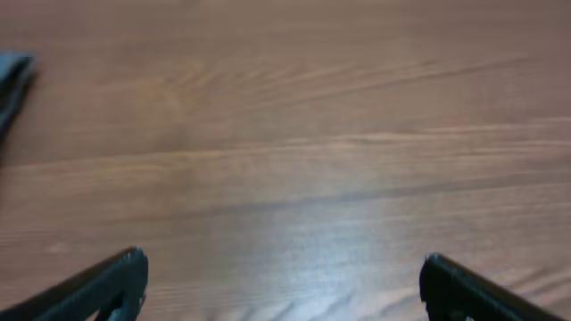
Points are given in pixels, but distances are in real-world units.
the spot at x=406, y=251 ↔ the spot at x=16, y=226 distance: 34.7 centimetres
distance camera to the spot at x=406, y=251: 25.5 centimetres
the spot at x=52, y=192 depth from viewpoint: 27.6 centimetres
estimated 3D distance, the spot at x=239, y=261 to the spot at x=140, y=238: 9.1 centimetres
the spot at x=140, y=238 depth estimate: 25.4 centimetres
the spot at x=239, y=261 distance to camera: 24.5 centimetres
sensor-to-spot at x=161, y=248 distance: 25.0 centimetres
